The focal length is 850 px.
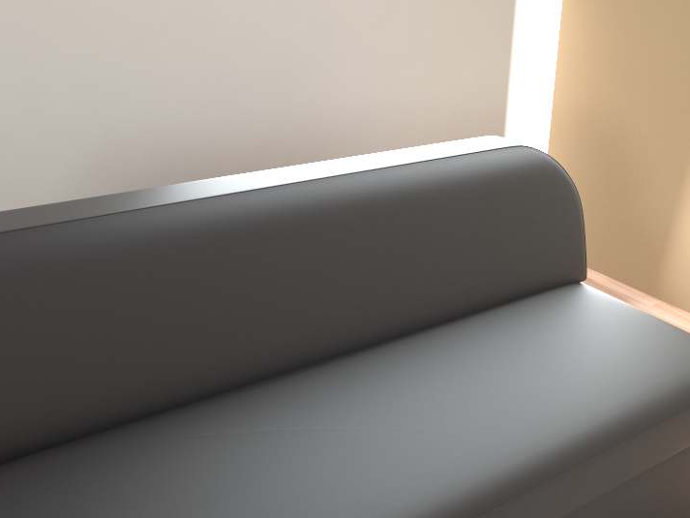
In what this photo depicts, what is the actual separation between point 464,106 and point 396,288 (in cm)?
156

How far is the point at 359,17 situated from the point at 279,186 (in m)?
1.21

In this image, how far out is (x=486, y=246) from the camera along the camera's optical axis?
2345mm

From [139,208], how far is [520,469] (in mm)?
969

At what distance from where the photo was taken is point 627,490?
1973 mm

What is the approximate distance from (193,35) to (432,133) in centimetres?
114

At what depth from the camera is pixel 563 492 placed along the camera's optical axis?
1.76 metres

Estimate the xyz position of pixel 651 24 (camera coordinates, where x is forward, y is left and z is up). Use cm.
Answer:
(328, -124, 93)

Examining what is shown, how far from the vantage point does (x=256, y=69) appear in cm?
290

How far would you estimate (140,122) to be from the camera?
2.73 metres

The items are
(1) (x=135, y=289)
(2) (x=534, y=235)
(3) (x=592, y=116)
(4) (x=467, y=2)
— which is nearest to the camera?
(1) (x=135, y=289)

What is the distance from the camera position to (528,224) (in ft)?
8.01

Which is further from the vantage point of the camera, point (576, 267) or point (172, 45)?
point (172, 45)

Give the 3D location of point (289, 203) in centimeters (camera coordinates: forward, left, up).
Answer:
(208, 13, 13)

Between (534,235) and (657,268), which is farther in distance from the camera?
(657,268)

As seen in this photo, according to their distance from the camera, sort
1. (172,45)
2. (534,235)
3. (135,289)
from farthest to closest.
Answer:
(172,45) → (534,235) → (135,289)

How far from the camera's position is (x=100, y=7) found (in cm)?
253

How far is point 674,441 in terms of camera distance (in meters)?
1.97

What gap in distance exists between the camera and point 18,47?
2.44m

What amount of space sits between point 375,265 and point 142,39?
1.11 meters

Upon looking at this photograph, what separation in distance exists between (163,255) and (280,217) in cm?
30

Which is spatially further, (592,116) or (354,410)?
(592,116)

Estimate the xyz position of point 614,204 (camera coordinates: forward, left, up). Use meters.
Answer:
(3.65, -1.17, 0.23)
